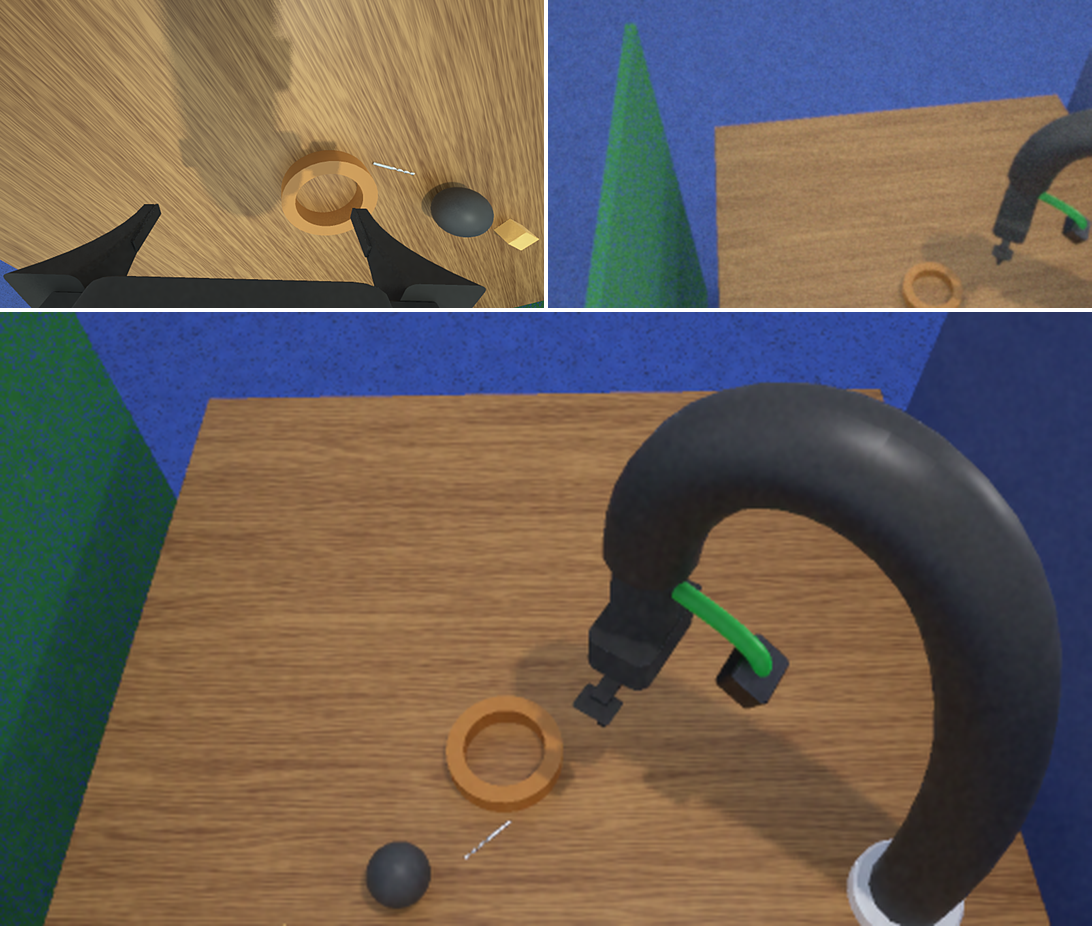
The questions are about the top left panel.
What up/down adjustment of the end effector, in its own frame, centers it on the block? Measure in centimetres. Use signs: + is down.
Answer:
+14.2
Where does the drill bit sit laterally compared with the fingertips? Measure in centimetres. Use signs: + is left.
Answer:
-14.1
By how much, and which way, is the block off to the side of the gripper? Measure in centimetres. Count left as positive.
Answer:
-30.6
Is the ball less than 30 cm from the gripper's fingertips? (Y/N)
Answer:
Y
fingertips—the roll of tape distance? Measure in centimetres.
Answer:
13.6
How far in front of the tool tip does the block sit along the approach axis, ignoring sideways offset? Measure in centimetres.
Answer:
11.6
Please estimate how far the drill bit lies ahead of the gripper tips along its pointing axis. Measure in centimetres.
Answer:
13.4
